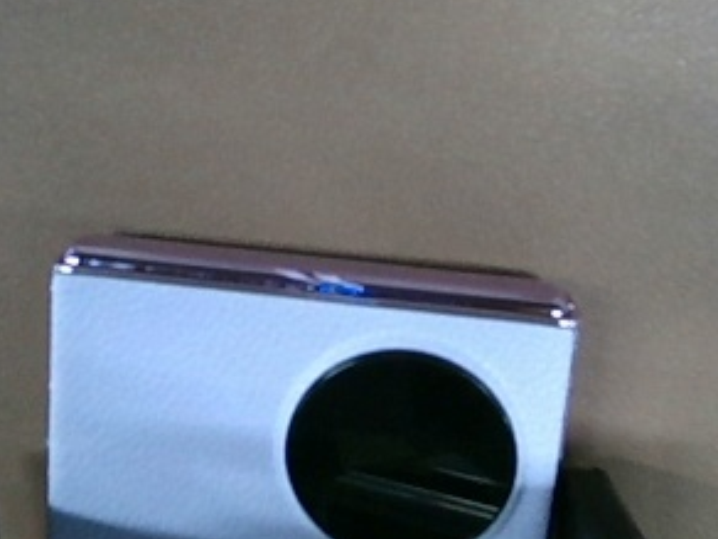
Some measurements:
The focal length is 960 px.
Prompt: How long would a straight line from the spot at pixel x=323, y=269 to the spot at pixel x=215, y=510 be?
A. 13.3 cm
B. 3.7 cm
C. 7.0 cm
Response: B. 3.7 cm

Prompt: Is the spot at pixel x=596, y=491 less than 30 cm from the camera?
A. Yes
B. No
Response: A. Yes

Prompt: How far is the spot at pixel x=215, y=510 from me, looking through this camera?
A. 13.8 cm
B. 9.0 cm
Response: A. 13.8 cm

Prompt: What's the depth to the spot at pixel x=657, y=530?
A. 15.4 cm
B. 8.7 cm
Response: A. 15.4 cm

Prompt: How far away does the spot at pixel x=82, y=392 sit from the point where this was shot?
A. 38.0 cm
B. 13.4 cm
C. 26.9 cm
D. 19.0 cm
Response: B. 13.4 cm

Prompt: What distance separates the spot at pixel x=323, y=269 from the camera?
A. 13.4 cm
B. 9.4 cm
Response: A. 13.4 cm

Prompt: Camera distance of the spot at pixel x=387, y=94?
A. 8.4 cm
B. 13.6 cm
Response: B. 13.6 cm

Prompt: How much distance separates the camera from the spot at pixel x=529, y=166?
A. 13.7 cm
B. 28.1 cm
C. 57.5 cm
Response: A. 13.7 cm

